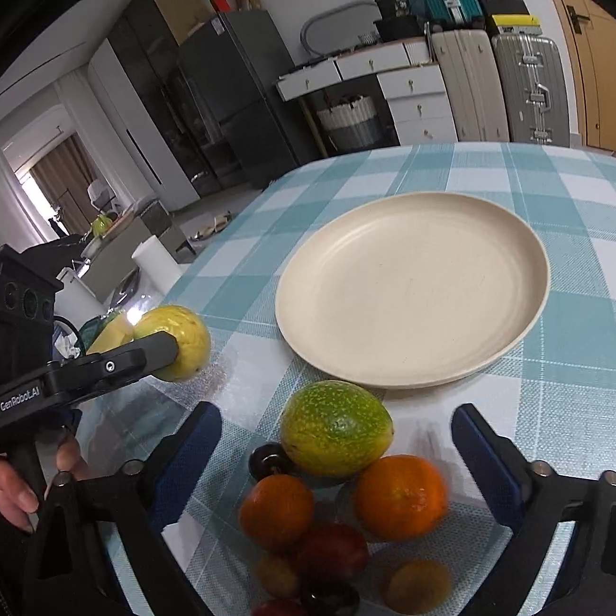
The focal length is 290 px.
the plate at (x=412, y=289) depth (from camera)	8.1 inches.
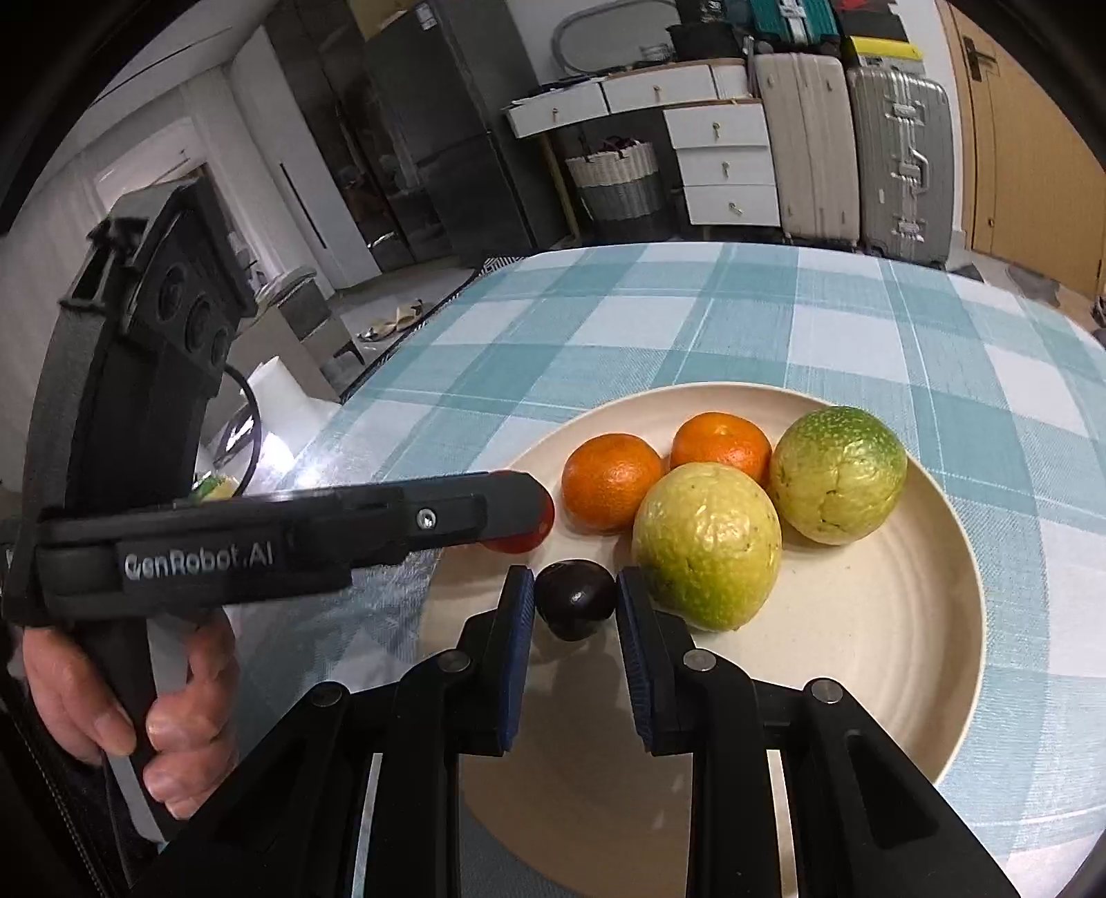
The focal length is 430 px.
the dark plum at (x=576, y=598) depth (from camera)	4.6 inches.
